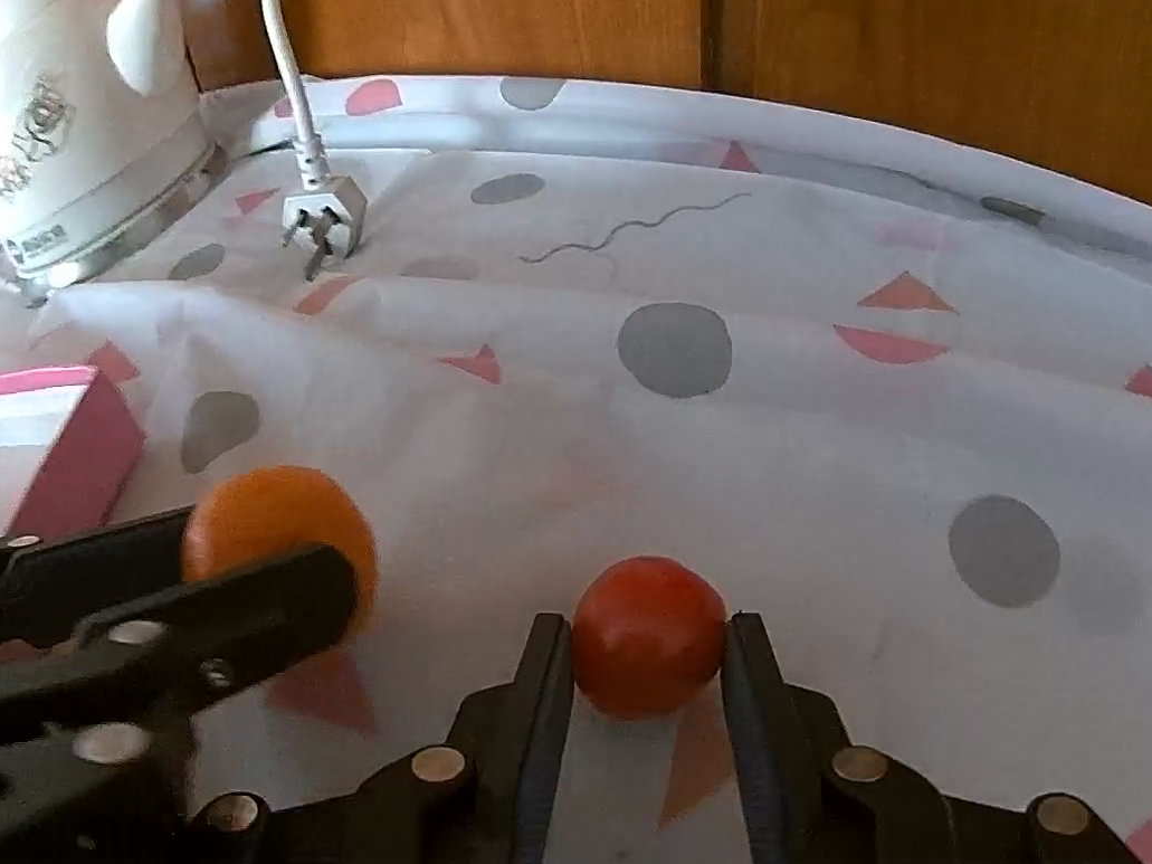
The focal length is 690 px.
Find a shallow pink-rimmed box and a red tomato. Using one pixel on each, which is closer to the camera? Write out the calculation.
Shallow pink-rimmed box: at (74, 453), depth ≈ 14.2 cm
Red tomato: at (650, 619), depth ≈ 11.4 cm
Depths: 11.4 < 14.2
Closer: red tomato
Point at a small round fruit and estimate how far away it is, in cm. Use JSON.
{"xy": [259, 514], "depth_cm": 11.0}
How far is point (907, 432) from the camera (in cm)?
16.6
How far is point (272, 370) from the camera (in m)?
0.186
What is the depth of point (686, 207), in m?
0.246
